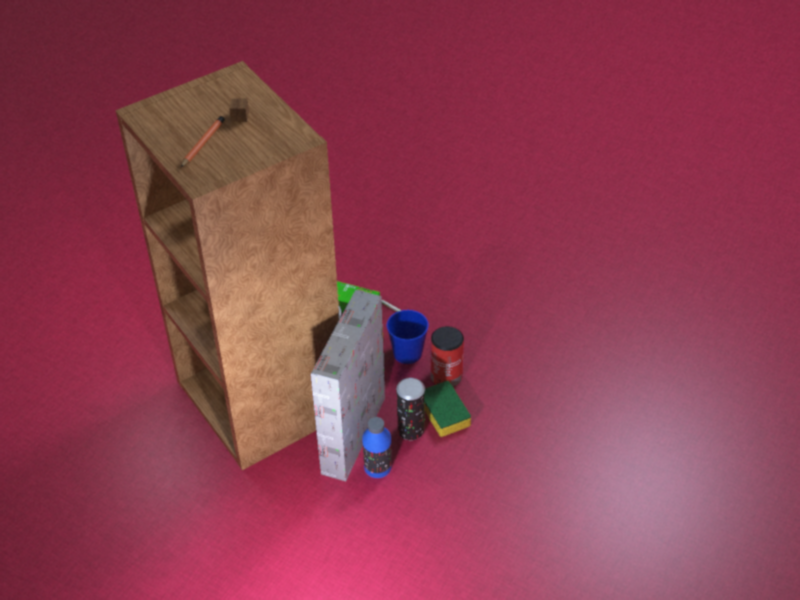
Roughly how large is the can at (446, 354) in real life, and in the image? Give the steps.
Actual size ≈ 11.2 cm
Opposite edges: (446, 380), (447, 326)
Apparent size = √((447 − 446)² + (380 − 326)²) = 54 px
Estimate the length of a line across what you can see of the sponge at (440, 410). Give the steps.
Actual size ≈ 7.2 cm
Opposite edges: (430, 417), (460, 399)
Apparent size = √((460 − 430)² + (417 − 399)²) = 35 px
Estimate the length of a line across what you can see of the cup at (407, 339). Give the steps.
Actual size ≈ 11.0 cm
Opposite edges: (407, 310), (407, 363)
Apparent size = 363 − 310 = 53 px
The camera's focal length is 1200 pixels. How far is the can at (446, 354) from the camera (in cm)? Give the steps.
Depth = focal length × actual size ÷ apparent size = 1200 × 11.2 ÷ 54 = 248.9 cm
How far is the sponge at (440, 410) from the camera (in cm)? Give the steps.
Depth = focal length × actual size ÷ apparent size = 1200 × 7.2 ÷ 35 = 246.9 cm
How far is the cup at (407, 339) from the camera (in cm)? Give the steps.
Depth = focal length × actual size ÷ apparent size = 1200 × 11.0 ÷ 53 = 249.1 cm
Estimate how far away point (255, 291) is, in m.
2.029
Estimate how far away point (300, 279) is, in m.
2.079
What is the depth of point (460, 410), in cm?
237.4
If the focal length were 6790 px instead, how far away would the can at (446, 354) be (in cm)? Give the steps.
Depth = focal length × actual size ÷ apparent size = 6790 × 11.2 ÷ 54 = 1408.3 cm
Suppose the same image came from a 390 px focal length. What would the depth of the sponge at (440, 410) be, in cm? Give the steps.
Depth = focal length × actual size ÷ apparent size = 390 × 7.2 ÷ 35 = 80.2 cm
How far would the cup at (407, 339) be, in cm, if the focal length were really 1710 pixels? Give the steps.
Depth = focal length × actual size ÷ apparent size = 1710 × 11.0 ÷ 53 = 354.9 cm
